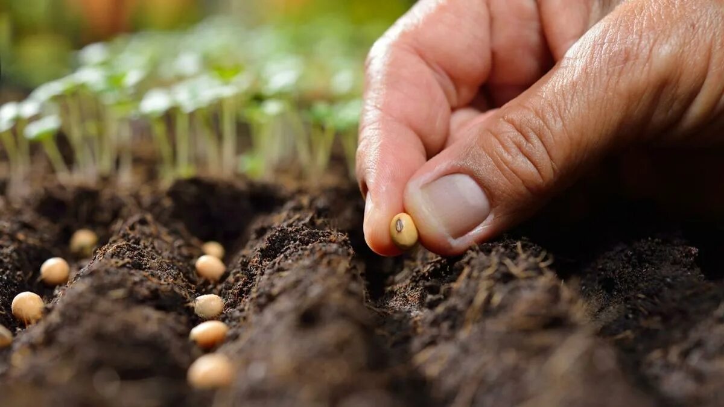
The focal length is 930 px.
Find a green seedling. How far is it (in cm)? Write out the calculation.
Position in the image: (160, 126)
Edge pixels: (153, 89), (169, 179)
Apparent size = sqrt((169 - 153)^2 + (179 - 89)^2) = 91 px
Real size ≈ 3.7 cm
Distance from the camera = focal length * real size / apparent size = 930 * 3.7 / 91 = 37.8 cm
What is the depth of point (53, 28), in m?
0.552
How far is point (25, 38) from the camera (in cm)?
52.5
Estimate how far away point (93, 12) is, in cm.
56.8
